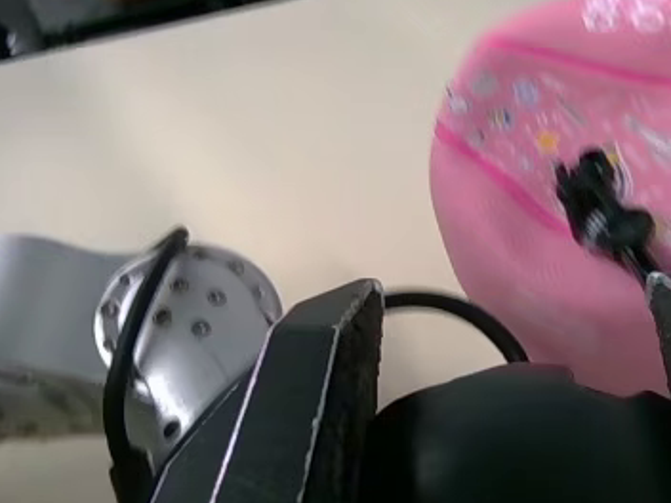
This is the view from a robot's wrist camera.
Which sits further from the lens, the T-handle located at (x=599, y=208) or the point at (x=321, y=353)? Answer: The T-handle located at (x=599, y=208).
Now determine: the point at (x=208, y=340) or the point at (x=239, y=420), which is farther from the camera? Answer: The point at (x=208, y=340).
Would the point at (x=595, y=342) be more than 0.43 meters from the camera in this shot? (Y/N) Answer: N.
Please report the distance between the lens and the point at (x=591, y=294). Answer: Around 0.236 meters.
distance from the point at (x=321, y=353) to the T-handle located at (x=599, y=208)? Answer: Around 0.172 meters.
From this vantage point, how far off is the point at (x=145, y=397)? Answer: Around 0.222 meters.
